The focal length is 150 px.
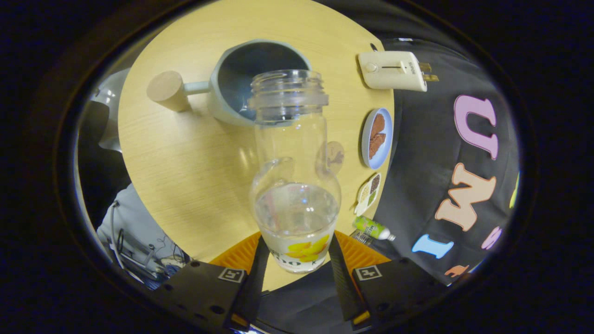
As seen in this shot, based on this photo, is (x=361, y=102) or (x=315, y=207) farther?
(x=361, y=102)

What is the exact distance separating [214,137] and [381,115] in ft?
1.35

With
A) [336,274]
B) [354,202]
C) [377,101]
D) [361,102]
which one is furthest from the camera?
[354,202]

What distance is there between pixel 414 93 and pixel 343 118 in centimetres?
57.9

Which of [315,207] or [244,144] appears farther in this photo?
[244,144]

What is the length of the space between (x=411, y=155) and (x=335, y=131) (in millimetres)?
567

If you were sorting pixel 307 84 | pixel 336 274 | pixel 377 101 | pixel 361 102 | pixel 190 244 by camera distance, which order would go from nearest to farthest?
pixel 307 84
pixel 336 274
pixel 190 244
pixel 361 102
pixel 377 101

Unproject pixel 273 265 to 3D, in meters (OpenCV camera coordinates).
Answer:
(-0.072, 0.288, 0.333)

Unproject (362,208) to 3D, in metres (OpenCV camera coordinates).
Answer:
(0.221, 0.143, 0.490)

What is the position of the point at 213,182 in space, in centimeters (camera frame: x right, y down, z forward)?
(-12.3, 1.6, 19.3)

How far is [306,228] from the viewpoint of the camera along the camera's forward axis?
0.277 ft

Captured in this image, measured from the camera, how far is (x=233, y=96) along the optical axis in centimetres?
16.0

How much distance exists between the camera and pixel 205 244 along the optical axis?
209 millimetres

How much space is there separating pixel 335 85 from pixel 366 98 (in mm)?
124

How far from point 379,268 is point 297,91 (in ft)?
0.40

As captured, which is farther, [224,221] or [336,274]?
[224,221]

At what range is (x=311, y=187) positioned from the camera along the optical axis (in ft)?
0.27

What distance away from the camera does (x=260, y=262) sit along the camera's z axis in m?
0.09

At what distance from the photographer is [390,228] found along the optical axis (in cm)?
74.3

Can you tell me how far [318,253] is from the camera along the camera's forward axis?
10.5 centimetres

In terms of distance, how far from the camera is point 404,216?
66.4cm

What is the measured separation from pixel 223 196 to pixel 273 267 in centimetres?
29.7

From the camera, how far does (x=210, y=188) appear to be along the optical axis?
0.19 m
